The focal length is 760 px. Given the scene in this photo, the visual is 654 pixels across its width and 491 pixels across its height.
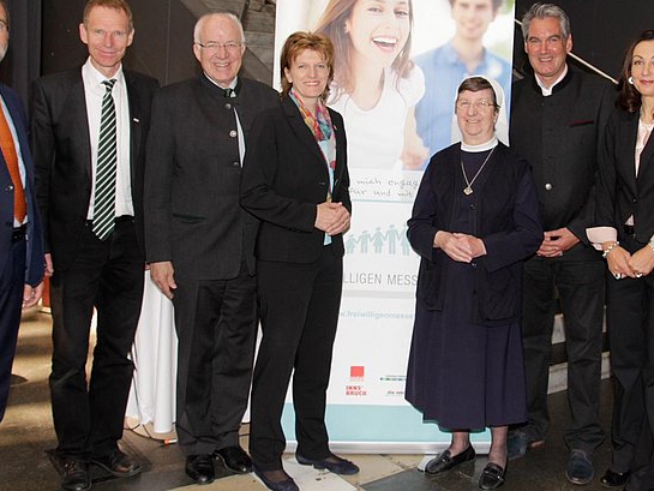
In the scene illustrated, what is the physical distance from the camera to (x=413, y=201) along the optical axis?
340 centimetres

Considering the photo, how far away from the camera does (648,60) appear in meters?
2.80

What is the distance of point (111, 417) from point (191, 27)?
4.45 m

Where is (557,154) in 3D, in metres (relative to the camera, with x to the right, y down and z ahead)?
(0.97, -0.39, 3.20)

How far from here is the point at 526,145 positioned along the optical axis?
3.29m

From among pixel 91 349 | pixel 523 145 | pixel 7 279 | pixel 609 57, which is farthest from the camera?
pixel 609 57

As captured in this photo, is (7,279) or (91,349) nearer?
(7,279)

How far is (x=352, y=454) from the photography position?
3.46 meters

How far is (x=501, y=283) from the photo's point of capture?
2.94m

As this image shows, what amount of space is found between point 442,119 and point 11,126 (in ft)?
5.76

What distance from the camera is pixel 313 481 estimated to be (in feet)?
10.3

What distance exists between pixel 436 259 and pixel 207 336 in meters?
0.97

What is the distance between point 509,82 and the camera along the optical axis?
3.33 metres

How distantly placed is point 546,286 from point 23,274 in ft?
6.99

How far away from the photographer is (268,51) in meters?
6.90

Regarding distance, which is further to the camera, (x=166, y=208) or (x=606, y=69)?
(x=606, y=69)

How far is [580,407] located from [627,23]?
662 cm

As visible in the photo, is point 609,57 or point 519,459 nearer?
point 519,459

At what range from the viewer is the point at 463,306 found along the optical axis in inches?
117

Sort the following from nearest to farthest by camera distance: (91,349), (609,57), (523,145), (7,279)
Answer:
(7,279)
(523,145)
(91,349)
(609,57)

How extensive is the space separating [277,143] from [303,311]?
65cm

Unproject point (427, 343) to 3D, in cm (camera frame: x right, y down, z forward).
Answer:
(41, 40, 309)

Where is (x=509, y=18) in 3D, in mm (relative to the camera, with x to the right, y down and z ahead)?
(796, -990, 3311)
